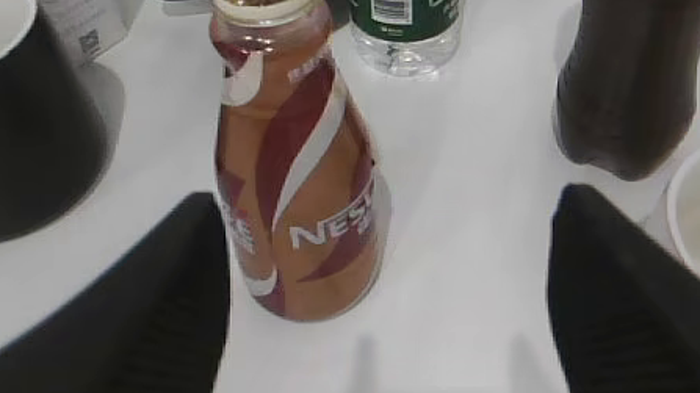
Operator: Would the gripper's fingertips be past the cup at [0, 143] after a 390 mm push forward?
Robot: Yep
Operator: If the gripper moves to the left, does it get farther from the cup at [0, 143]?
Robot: Nope
